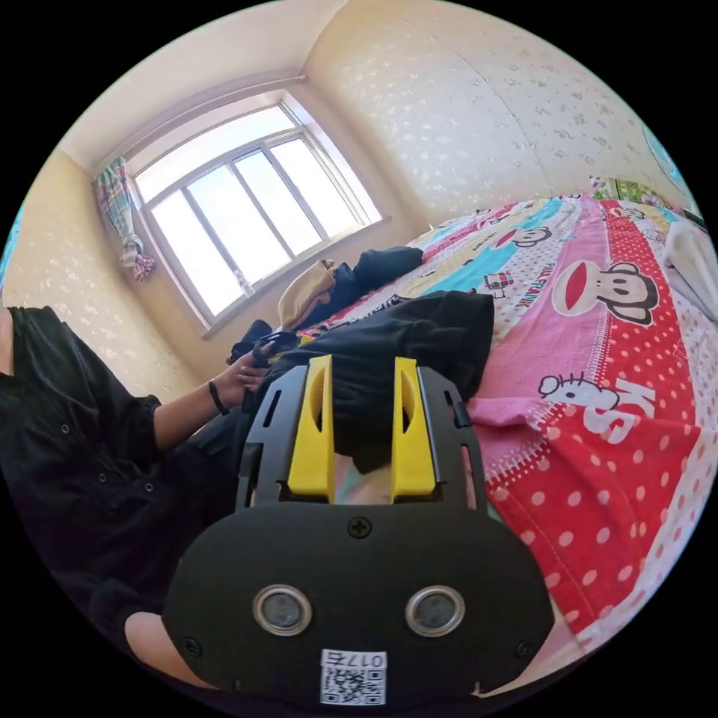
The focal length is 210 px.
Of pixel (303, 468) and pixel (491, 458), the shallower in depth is pixel (303, 468).
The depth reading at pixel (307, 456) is 6.8 cm.
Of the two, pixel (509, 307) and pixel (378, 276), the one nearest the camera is pixel (509, 307).
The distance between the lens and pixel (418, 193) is 143.9 cm.
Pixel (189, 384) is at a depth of 122.0 cm.
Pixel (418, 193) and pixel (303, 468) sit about 214.4 cm from each other.
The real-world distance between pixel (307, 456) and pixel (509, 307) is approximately 31.9 cm.
